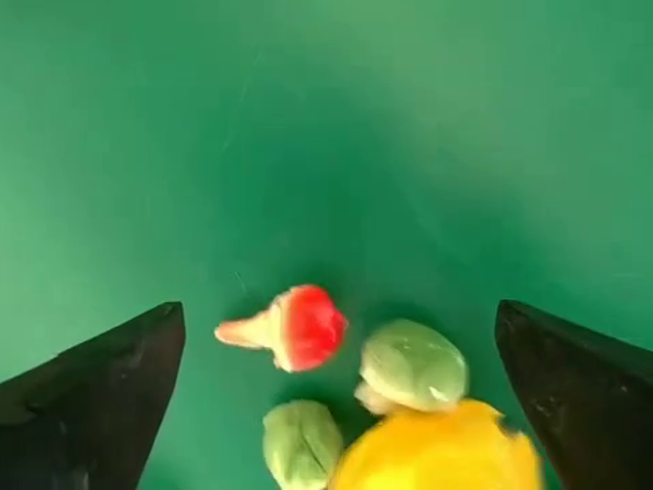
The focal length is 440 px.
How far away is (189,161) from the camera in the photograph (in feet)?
0.448

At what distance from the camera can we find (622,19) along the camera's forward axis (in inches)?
4.57

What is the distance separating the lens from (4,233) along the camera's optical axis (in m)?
0.149

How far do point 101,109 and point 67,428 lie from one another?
10.9 cm

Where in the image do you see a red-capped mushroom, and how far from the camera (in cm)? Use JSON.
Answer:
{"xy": [286, 327], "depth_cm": 12.6}

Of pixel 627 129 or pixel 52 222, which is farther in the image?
pixel 52 222

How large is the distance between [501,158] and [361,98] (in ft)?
0.142

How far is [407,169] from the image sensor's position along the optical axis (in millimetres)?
131

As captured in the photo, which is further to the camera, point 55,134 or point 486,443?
point 55,134

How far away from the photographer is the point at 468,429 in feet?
0.360

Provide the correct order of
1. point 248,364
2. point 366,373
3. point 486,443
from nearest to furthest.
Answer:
1. point 486,443
2. point 366,373
3. point 248,364

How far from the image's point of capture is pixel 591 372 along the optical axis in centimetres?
8.3

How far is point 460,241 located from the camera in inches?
5.27

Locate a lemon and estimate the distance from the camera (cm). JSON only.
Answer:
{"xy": [442, 449], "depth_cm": 10.7}

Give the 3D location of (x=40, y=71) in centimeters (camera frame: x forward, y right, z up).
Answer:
(13.5, -9.1, 5.5)

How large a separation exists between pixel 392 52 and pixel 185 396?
133 mm

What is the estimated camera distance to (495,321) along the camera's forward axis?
127 mm

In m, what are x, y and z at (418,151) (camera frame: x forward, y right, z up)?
(0.129, 0.026, 0.027)

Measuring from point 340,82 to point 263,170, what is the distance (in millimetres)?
34
